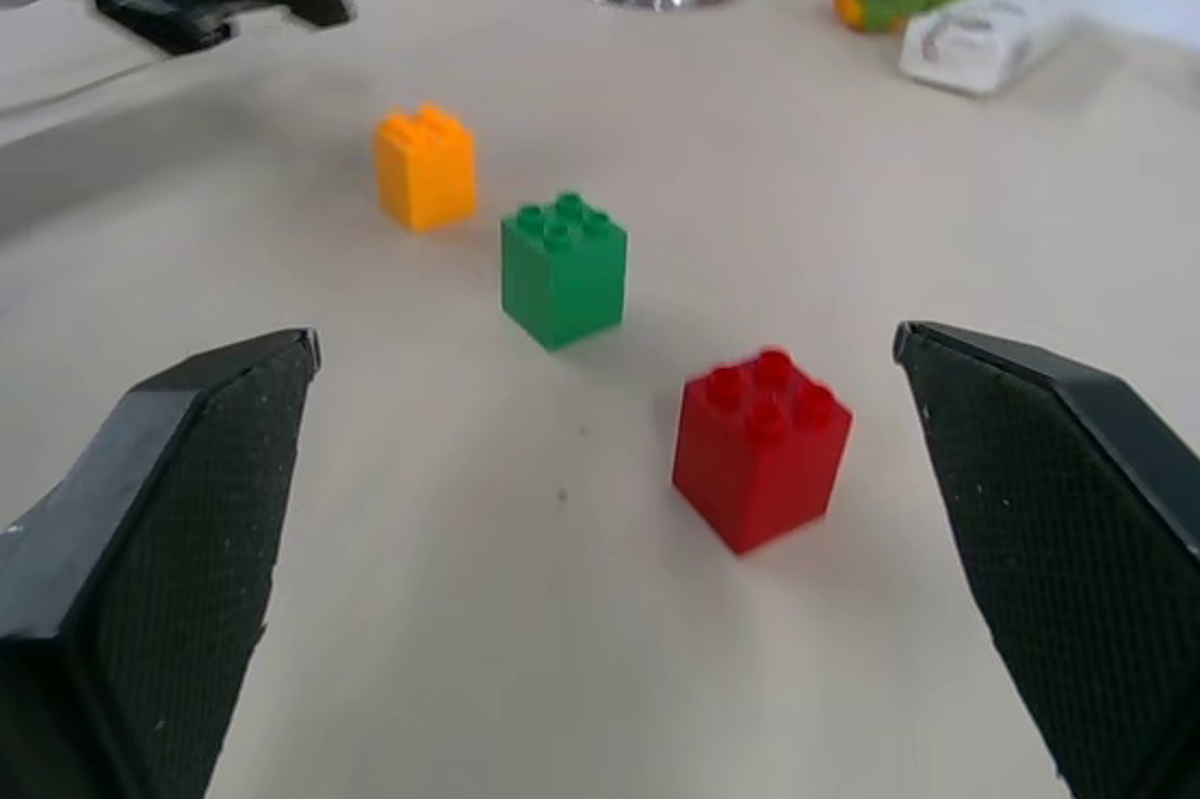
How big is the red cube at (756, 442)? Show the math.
Physical span ≈ 5.2 cm
Opposite edges: (698, 377), (820, 514)
Apparent span = √((820 − 698)² + (514 − 377)²) = 183 px
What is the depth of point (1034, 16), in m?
0.554
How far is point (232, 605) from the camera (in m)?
0.075
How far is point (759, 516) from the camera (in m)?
0.226
